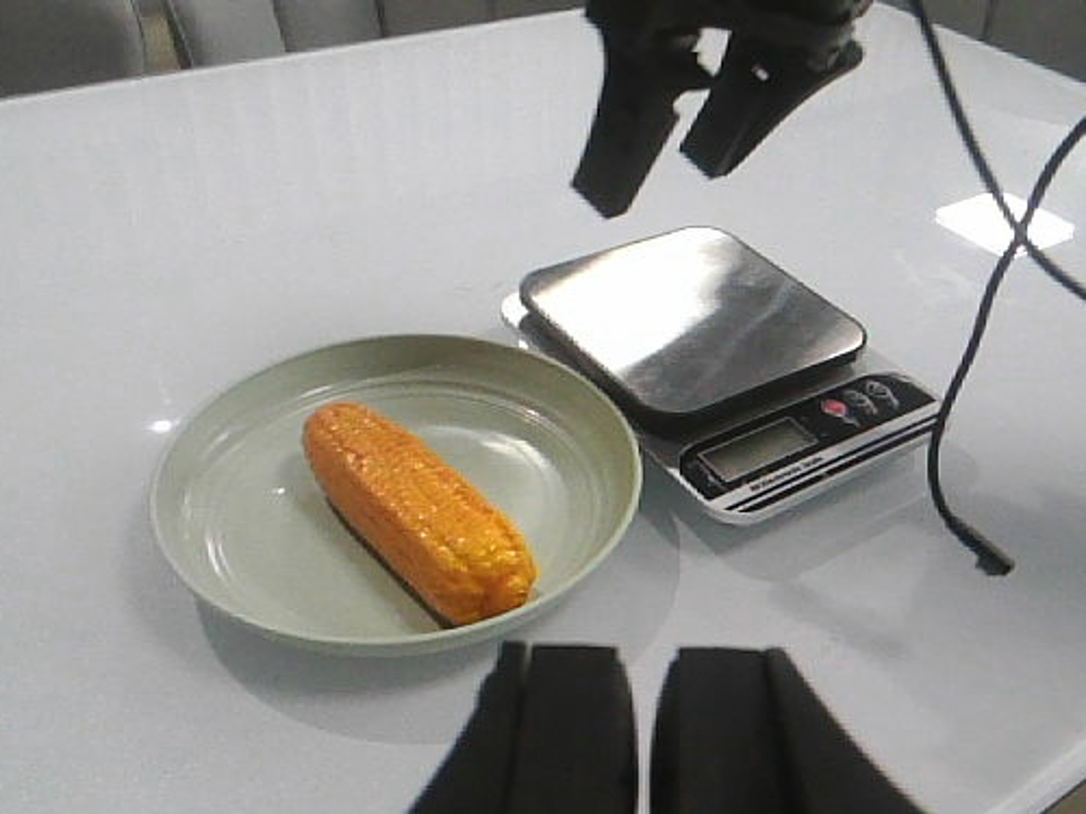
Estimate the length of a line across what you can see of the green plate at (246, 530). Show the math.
Physical size ≈ 19.1 cm
Opposite edges: (153, 517), (640, 473)
Size in the image = √((640 - 153)² + (517 - 473)²) = 489 px
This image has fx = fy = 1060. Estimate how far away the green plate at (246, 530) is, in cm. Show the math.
Distance from the camera = focal length × physical size / size in the image = 1060 × 19.1 / 489 = 41.4 cm
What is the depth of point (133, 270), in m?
0.61
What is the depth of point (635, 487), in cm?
43.9
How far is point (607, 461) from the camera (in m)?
0.47
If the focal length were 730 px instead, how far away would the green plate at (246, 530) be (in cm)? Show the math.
Distance from the camera = focal length × physical size / size in the image = 730 × 19.1 / 489 = 28.5 cm
